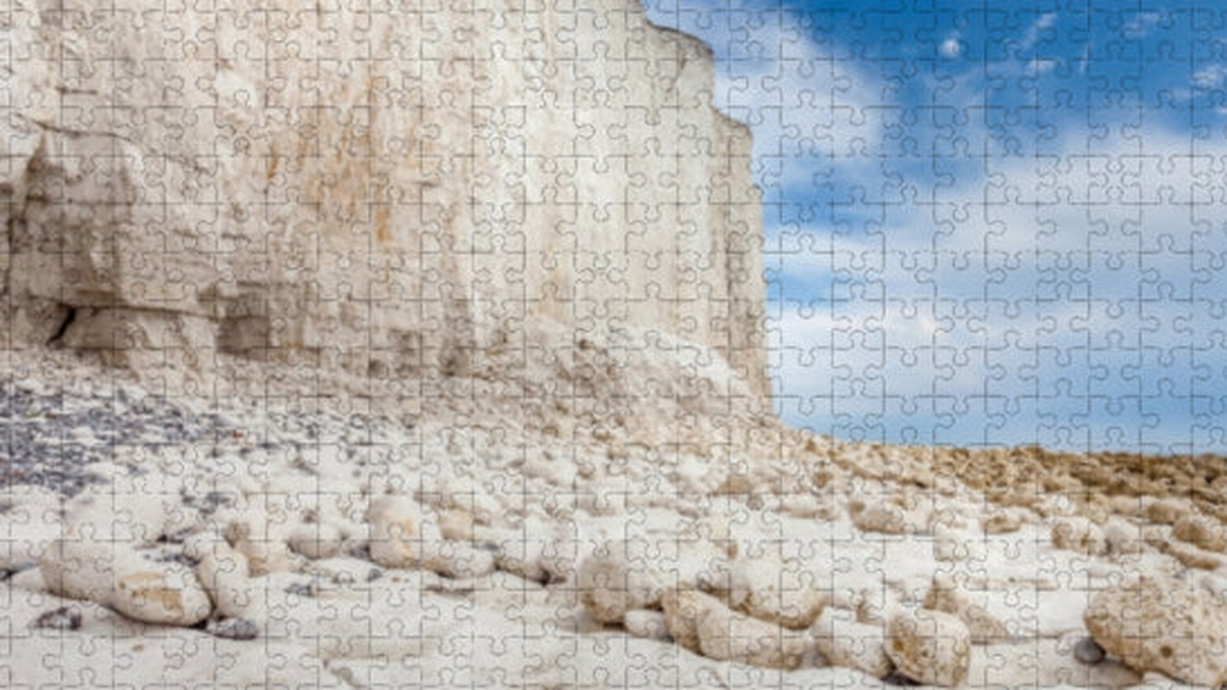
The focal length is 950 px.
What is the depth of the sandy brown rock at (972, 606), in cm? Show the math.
Opposite edges: (929, 586), (1009, 638)
True span ≈ 32.2 cm
Span in pixels = √((1009 - 929)² + (638 - 586)²) = 95 px
Depth = focal length × true span / span in pixels = 950 × 32.2 / 95 = 322.0 cm
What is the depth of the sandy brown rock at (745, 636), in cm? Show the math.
Opposite edges: (695, 619), (805, 662)
True span ≈ 35.0 cm
Span in pixels = √((805 - 695)² + (662 - 619)²) = 118 px
Depth = focal length × true span / span in pixels = 950 × 35.0 / 118 = 281.8 cm
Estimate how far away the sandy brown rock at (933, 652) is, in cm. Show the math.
Opposite edges: (884, 647), (972, 647)
True span ≈ 24.9 cm
Span in pixels = 972 - 884 = 88 px
Depth = focal length × true span / span in pixels = 950 × 24.9 / 88 = 268.8 cm
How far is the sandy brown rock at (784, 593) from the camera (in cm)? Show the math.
Opposite edges: (729, 574), (827, 603)
True span ≈ 33.2 cm
Span in pixels = √((827 - 729)² + (603 - 574)²) = 102 px
Depth = focal length × true span / span in pixels = 950 × 33.2 / 102 = 309.2 cm
